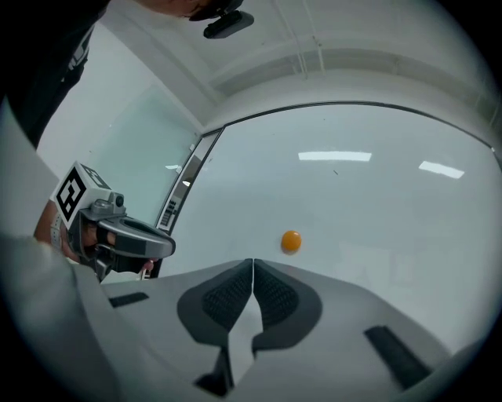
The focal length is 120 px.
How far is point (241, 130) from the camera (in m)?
0.38
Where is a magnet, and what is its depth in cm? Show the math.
Position in the image: (292, 242)
Endpoints: (281, 241), (301, 241)
Apparent span = 301 - 281 = 20 px
Actual span ≈ 3.1 cm
Depth = focal length · actual span / apparent span = 120 · 3.1 / 20 = 18.6 cm
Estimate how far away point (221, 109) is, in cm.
155.2
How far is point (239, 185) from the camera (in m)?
0.28
